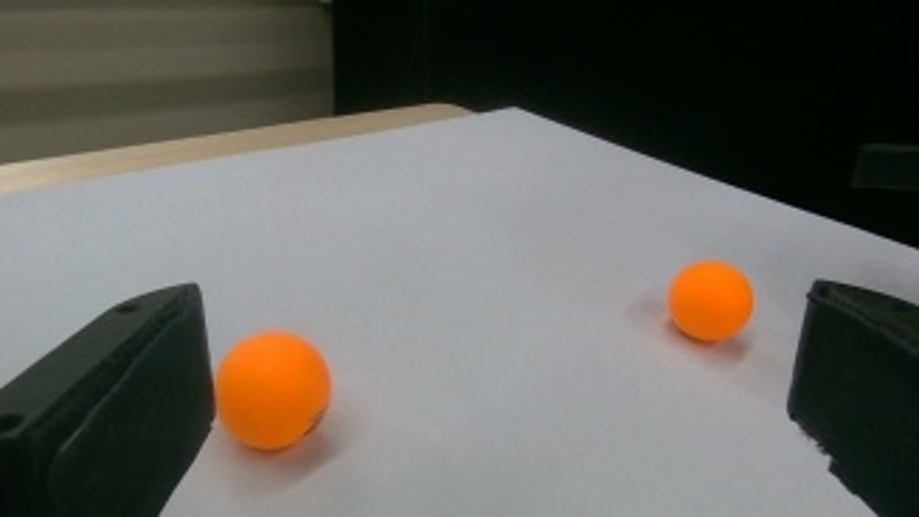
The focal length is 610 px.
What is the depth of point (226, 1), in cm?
150.9
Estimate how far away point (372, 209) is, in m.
0.399
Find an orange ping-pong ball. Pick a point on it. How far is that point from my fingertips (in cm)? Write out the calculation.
Where the fingertips would meet: pixel (490, 307), depth ≈ 11.4 cm
Orange ping-pong ball: pixel (274, 375), depth ≈ 20.2 cm
Forward = object depth - fingertip depth = 20.2 - 11.4 = 8.8 cm
Right of the fingertips ≈ -6.4 cm
Down from the fingertips ≈ 2.8 cm
Total distance = √(forward² + right² + down²) = √(8.8² + (-6.4)² + 2.8²) = 11.2 cm
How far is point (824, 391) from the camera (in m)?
0.078
